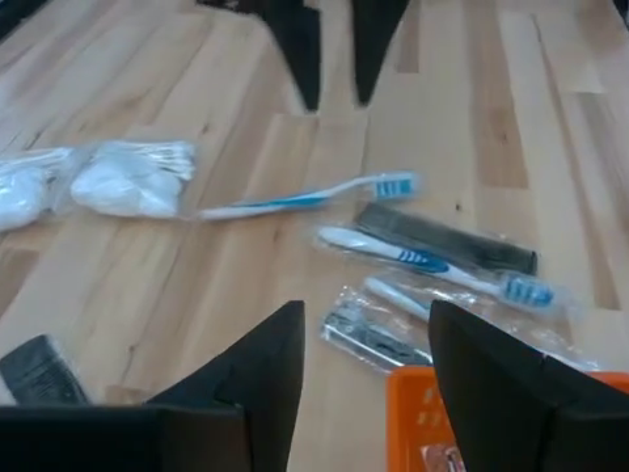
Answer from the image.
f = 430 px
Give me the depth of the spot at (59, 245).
about 31.9 centimetres
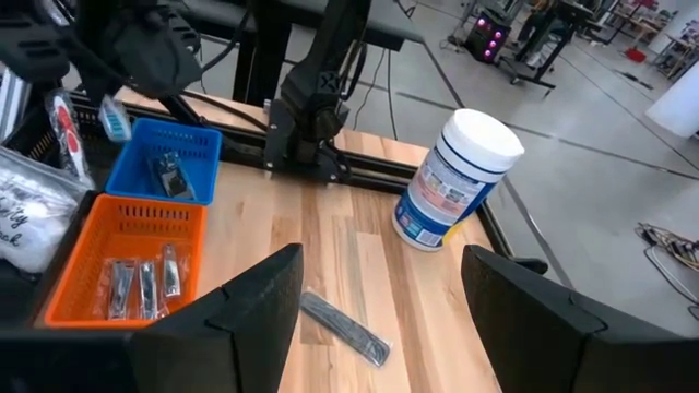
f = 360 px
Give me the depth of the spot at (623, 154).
about 387.1 centimetres
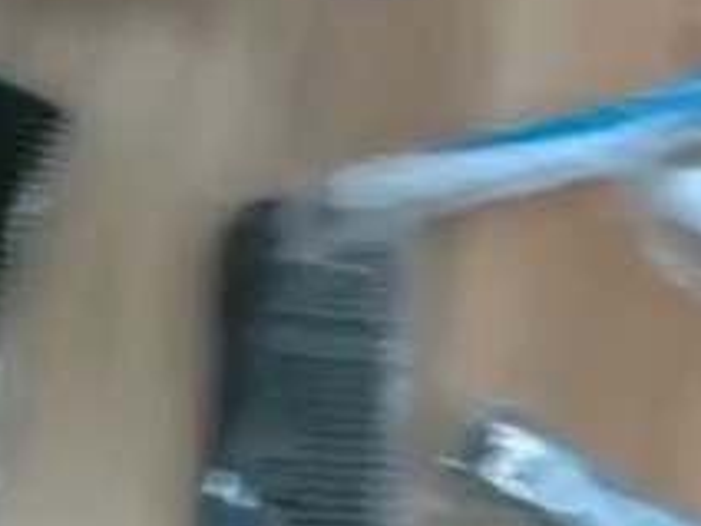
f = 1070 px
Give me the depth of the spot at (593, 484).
about 16.9 centimetres
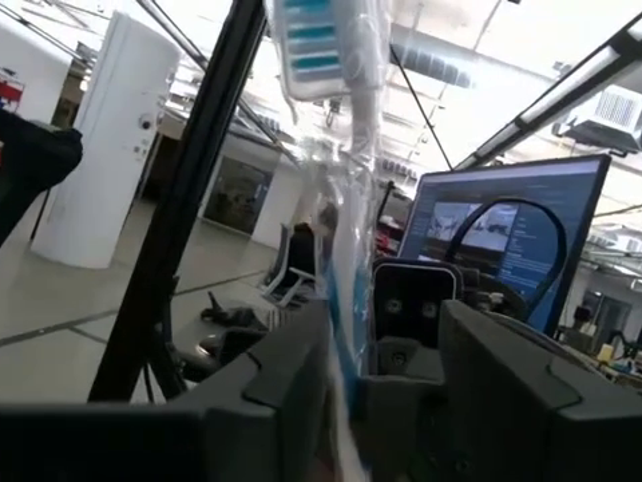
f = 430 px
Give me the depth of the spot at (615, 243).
about 503.0 centimetres
